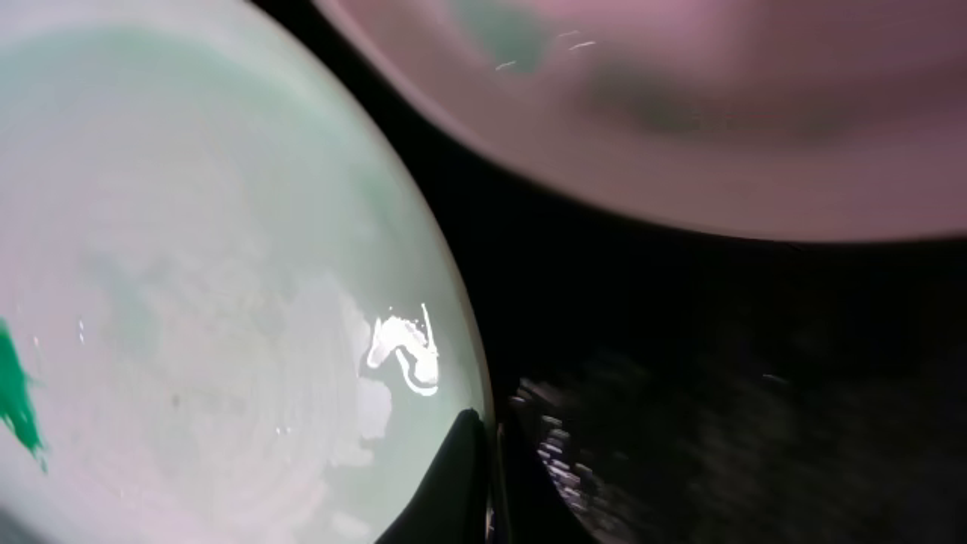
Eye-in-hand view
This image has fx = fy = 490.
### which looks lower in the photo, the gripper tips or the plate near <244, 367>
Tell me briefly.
In the photo, the gripper tips appear lower than the plate near <244, 367>.

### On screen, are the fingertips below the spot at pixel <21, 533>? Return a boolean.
False.

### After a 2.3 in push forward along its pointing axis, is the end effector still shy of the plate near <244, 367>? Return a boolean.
false

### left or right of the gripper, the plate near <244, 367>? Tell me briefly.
To line up with the plate near <244, 367>, the gripper must shift left.

